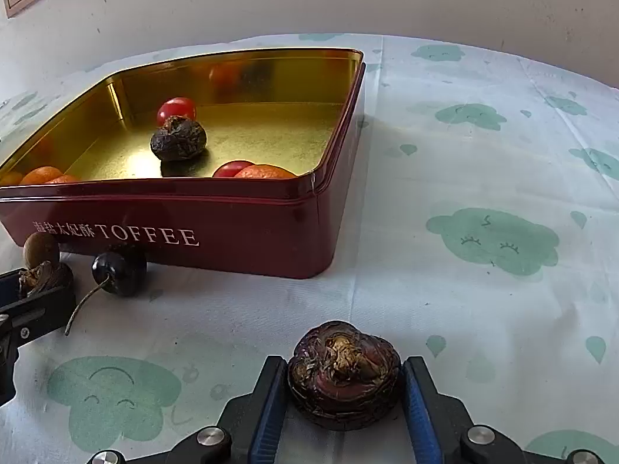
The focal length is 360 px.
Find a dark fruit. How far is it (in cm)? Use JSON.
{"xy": [343, 376], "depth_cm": 10.4}
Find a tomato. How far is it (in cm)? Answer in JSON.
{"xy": [180, 106], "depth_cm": 23.0}
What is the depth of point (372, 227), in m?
0.178
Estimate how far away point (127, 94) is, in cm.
26.6
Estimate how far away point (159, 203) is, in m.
0.132
